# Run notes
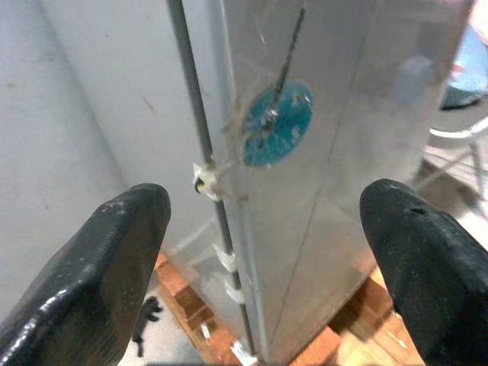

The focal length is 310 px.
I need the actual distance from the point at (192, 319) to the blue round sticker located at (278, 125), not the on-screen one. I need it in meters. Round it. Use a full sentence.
The vector from the point at (192, 319) to the blue round sticker located at (278, 125) has a length of 0.71 m.

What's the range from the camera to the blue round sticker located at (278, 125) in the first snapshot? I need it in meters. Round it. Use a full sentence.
The blue round sticker located at (278, 125) in the first snapshot is at a depth of 0.25 m.

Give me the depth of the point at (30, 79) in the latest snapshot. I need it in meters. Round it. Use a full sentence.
The point at (30, 79) in the latest snapshot appears at a camera distance of 0.55 m.

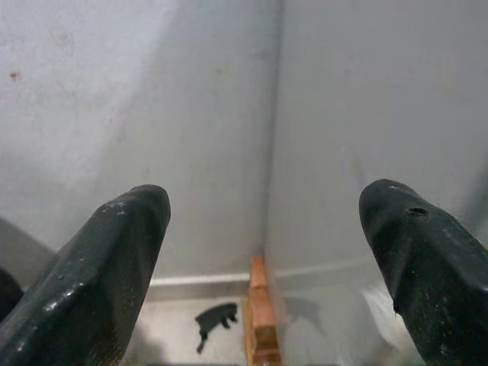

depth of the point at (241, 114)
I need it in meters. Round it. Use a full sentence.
Judging by eye, the point at (241, 114) is 0.59 m from the camera.

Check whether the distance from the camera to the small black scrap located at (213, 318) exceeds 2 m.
No.

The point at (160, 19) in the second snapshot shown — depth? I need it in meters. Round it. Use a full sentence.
From where the picture was taken, the point at (160, 19) in the second snapshot shown is about 0.49 m away.

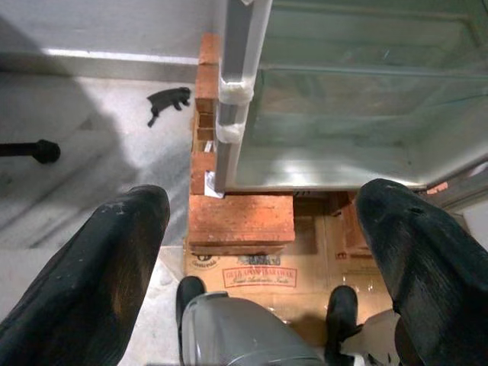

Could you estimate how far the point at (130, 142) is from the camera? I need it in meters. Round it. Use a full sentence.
The point at (130, 142) has a depth from the camera of 0.82 m.

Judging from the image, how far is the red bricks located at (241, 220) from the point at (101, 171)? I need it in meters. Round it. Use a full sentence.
A string stretched from the red bricks located at (241, 220) to the point at (101, 171) would measure 0.42 m.

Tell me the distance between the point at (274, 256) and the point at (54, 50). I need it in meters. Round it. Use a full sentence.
From the point at (274, 256) to the point at (54, 50) it is 0.78 m.

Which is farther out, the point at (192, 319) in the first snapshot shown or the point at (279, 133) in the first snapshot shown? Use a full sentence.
Given the point at (192, 319) in the first snapshot shown and the point at (279, 133) in the first snapshot shown, the farther one from the lens is the point at (192, 319) in the first snapshot shown.

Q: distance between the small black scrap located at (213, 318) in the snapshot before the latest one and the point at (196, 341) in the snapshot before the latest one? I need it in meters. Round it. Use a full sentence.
The distance separating the small black scrap located at (213, 318) in the snapshot before the latest one and the point at (196, 341) in the snapshot before the latest one is roughly 0.07 m.

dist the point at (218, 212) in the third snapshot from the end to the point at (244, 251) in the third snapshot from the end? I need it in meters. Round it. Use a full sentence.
Measured in 3D, the distance from the point at (218, 212) in the third snapshot from the end to the point at (244, 251) in the third snapshot from the end is 0.05 m.

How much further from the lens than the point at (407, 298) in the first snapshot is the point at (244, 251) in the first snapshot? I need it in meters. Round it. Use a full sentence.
With the point at (407, 298) in the first snapshot set to zero depth, the point at (244, 251) in the first snapshot sits at 0.24 m.

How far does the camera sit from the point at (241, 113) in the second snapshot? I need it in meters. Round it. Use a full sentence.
Measured from the camera, the point at (241, 113) in the second snapshot is 0.59 m away.

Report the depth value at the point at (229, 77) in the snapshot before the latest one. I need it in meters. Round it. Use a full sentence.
Relative to the camera, the point at (229, 77) in the snapshot before the latest one sits at a depth of 0.55 m.

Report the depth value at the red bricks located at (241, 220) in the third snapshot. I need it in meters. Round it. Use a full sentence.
The depth of the red bricks located at (241, 220) in the third snapshot is 0.60 m.

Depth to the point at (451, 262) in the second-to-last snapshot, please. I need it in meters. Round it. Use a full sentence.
The z-distance from the camera to the point at (451, 262) in the second-to-last snapshot is 0.06 m.

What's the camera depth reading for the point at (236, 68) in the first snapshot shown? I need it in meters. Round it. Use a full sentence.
The estimated depth of the point at (236, 68) in the first snapshot shown from the camera is 0.20 m.

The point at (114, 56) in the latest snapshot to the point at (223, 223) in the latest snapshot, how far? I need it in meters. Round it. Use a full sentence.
A straight line from the point at (114, 56) in the latest snapshot to the point at (223, 223) in the latest snapshot would be 0.56 m long.

